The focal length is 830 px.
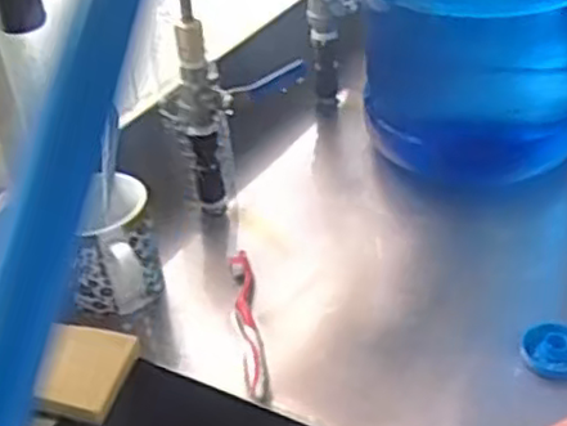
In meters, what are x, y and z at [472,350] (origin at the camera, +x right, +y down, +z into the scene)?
(0.163, 0.118, 0.698)

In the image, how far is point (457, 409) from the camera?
0.64m

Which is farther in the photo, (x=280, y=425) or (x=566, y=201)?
(x=566, y=201)

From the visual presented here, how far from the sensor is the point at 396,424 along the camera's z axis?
63.3 centimetres

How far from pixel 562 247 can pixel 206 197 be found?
1.224 ft

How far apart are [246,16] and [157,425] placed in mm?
1094

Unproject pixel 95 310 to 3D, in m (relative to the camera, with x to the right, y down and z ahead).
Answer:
(-0.162, 0.086, 0.751)

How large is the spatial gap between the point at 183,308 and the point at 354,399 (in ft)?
0.91

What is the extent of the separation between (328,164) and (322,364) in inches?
18.21

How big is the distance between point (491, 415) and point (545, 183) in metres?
0.32

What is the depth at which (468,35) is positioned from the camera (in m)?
0.94

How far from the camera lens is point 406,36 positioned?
94.4cm

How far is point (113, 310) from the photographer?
29.40 inches

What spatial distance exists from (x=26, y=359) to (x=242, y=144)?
854 mm

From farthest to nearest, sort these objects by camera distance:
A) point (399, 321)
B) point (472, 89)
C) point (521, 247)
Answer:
point (472, 89)
point (521, 247)
point (399, 321)

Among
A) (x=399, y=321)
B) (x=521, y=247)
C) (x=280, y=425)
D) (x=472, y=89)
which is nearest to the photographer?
(x=280, y=425)

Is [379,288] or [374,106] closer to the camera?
[379,288]

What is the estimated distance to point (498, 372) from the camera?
2.198ft

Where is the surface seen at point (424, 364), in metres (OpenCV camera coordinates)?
(0.118, 0.126, 0.679)

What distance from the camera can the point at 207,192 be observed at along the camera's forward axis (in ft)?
2.81

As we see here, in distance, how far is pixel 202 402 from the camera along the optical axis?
2.220 feet

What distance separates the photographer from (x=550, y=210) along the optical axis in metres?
0.86

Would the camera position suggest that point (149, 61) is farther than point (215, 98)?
Yes
